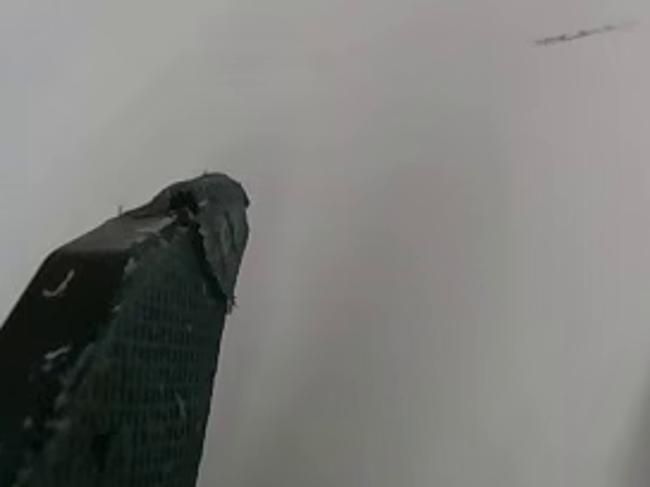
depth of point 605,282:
13.6 cm
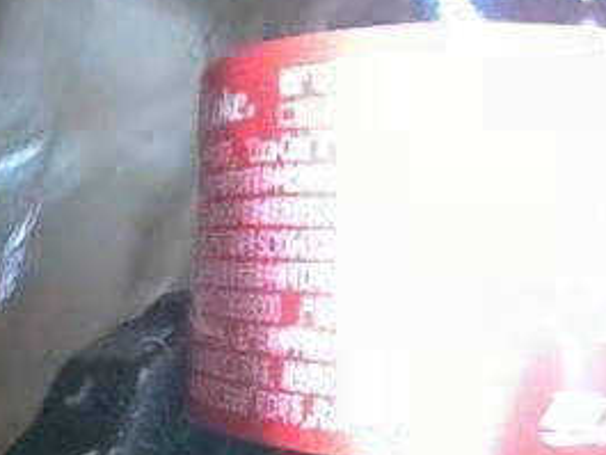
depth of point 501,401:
6.2 cm
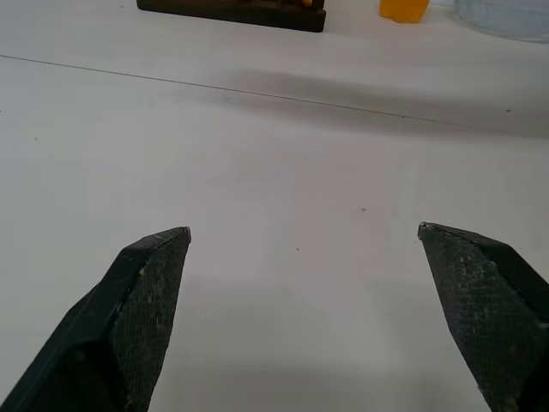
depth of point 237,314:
11.4 cm
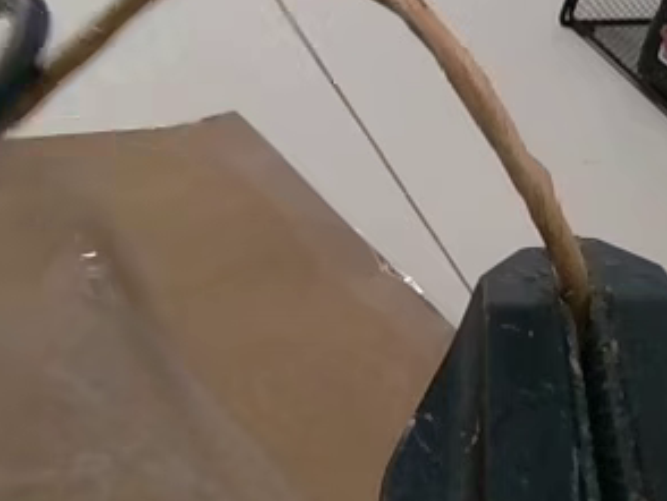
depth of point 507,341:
7.1 cm
